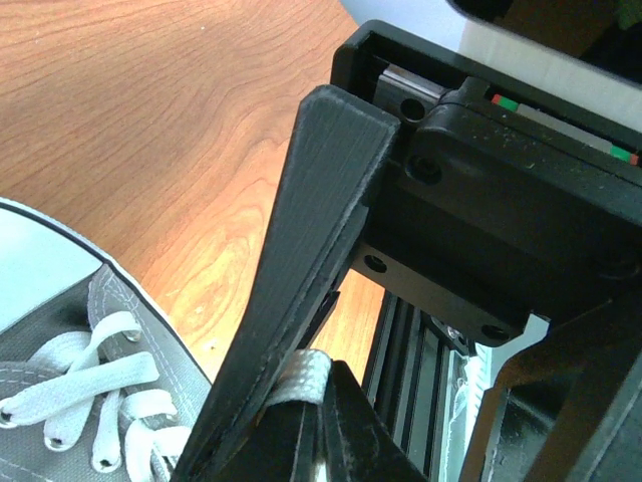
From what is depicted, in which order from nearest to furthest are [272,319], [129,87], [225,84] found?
[272,319], [129,87], [225,84]

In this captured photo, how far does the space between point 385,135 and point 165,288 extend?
0.575ft

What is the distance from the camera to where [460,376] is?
370mm

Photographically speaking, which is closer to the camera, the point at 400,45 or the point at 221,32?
the point at 400,45

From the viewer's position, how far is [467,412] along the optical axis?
35.8cm

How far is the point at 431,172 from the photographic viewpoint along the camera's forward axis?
84mm

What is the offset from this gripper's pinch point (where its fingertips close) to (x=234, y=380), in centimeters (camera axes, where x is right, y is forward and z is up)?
(-1.5, -2.8, 1.1)

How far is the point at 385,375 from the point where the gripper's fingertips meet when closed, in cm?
23.1

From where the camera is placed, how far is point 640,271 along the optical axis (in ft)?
0.233

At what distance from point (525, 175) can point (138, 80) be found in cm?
25.1

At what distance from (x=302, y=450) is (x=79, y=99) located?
0.231m

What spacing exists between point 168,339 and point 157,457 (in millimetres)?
55

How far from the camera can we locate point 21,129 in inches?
7.50

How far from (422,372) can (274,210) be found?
0.311m

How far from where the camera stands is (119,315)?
143 mm

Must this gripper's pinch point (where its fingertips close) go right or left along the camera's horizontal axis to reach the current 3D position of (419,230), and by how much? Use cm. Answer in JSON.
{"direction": "right", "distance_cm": 2.7}

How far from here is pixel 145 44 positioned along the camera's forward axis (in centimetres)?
26.3

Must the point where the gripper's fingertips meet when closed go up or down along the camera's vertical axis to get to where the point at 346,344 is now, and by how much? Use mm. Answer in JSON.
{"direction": "down", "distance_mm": 41}

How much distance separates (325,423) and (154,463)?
84 mm

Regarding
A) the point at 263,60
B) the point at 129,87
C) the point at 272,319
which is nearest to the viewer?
the point at 272,319

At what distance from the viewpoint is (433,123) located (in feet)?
0.242

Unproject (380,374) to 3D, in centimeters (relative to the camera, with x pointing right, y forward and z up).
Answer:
(5.0, 30.6, -10.2)

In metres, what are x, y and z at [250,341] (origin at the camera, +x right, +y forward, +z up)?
(-0.011, 0.067, -0.017)

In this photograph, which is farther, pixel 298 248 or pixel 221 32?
pixel 221 32

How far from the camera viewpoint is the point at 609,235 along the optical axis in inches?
2.72

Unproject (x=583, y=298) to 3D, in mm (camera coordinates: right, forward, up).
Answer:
(62, 90, -13)

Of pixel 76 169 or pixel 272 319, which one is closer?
pixel 272 319
